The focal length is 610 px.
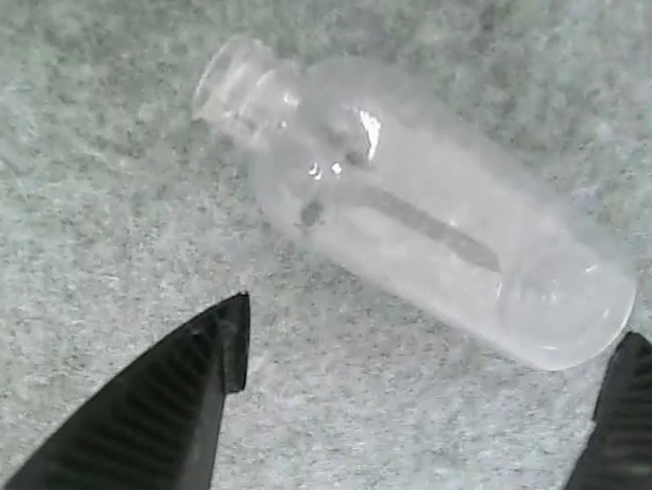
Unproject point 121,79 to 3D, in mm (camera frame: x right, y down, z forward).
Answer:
(-45, -36, 131)

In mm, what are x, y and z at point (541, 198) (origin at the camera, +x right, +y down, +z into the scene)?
(60, -13, 171)

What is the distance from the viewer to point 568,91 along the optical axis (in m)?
0.150

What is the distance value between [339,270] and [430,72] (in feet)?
0.212

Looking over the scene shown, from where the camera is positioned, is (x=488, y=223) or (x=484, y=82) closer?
(x=484, y=82)

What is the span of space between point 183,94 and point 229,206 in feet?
0.110

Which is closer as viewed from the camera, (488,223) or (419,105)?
(419,105)

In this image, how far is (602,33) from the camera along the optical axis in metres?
0.141

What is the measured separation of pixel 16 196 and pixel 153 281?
42 mm

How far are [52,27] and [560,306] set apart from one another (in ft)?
0.530

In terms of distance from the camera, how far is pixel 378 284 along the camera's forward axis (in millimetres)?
185

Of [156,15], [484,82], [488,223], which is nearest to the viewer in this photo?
[156,15]

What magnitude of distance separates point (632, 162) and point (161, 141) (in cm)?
12.4

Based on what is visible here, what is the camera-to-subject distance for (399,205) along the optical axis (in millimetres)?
160

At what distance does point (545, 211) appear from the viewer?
0.173 m

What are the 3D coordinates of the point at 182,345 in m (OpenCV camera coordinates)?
(-0.026, 0.018, 0.111)

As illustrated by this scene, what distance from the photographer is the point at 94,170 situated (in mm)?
144

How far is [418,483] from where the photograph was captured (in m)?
0.263

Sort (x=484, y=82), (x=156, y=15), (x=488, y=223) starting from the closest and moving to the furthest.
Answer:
(x=156, y=15) → (x=484, y=82) → (x=488, y=223)

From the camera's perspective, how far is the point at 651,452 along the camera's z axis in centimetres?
8.8

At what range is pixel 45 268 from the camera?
0.161 meters

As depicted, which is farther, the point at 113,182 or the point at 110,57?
the point at 113,182

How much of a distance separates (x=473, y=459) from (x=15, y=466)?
0.173 m
